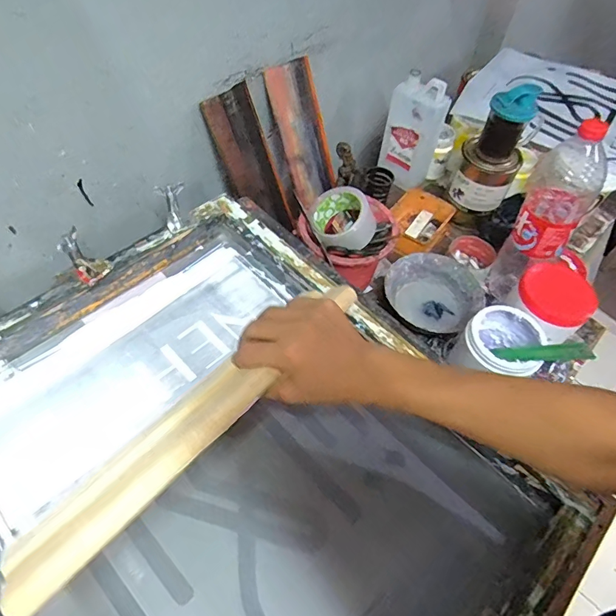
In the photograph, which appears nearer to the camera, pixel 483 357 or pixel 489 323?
pixel 483 357

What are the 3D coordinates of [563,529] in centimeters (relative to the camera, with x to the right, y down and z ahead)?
(23.0, 20.0, 40.1)

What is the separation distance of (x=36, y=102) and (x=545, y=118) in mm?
853

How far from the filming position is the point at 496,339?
2.123 feet

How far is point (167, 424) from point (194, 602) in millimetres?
154

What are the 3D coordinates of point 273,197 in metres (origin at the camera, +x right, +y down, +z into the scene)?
(-0.058, -0.186, 0.745)

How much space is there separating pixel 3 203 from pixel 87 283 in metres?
0.156

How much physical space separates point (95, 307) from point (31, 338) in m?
0.072

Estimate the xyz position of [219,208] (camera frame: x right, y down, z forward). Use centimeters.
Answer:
(-11.7, -13.1, 58.7)

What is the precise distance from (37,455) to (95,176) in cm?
35.5

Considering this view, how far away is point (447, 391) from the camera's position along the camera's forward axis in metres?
0.377

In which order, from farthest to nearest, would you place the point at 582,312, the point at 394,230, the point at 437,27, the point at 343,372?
the point at 437,27 > the point at 394,230 > the point at 582,312 > the point at 343,372

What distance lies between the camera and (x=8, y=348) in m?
0.475

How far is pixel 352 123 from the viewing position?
0.923 meters

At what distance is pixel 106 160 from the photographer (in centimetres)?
58.9

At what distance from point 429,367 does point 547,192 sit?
412 mm

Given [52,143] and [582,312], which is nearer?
[52,143]

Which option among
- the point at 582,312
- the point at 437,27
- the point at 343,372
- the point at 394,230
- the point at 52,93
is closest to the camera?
the point at 343,372

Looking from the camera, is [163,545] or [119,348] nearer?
[163,545]

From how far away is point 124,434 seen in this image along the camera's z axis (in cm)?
46.4

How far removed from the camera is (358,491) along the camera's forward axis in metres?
0.439

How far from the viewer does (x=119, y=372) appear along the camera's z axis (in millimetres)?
497

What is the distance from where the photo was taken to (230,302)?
21.89 inches
